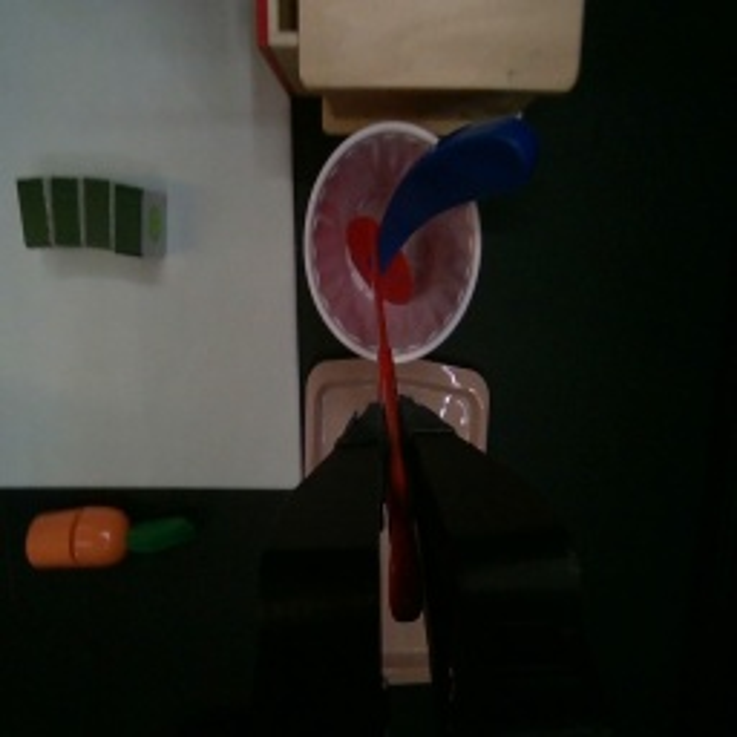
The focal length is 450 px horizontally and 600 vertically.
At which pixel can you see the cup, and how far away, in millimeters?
[344,289], 306 millimeters

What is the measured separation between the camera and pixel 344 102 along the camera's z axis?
294 mm

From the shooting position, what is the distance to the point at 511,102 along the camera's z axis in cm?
27.3

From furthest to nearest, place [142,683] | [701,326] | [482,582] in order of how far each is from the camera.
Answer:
[142,683], [701,326], [482,582]

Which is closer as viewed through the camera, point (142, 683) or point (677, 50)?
point (677, 50)

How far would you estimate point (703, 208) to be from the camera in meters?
0.356

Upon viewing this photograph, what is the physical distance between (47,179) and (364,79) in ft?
0.798

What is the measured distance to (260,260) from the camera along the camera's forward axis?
0.362m

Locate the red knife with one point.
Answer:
[392,430]

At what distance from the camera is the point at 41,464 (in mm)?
390

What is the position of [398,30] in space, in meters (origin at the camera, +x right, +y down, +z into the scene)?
(0.015, -0.135, 0.237)

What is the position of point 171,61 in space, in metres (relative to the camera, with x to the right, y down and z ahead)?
(-0.152, -0.175, 0.339)

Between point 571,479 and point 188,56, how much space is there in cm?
40.4

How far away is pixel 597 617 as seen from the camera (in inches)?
16.26

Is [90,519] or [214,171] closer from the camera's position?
[214,171]

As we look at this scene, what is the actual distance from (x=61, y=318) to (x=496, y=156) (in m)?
0.357

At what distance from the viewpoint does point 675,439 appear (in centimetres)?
38.6

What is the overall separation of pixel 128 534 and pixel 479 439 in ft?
1.007

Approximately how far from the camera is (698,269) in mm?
363
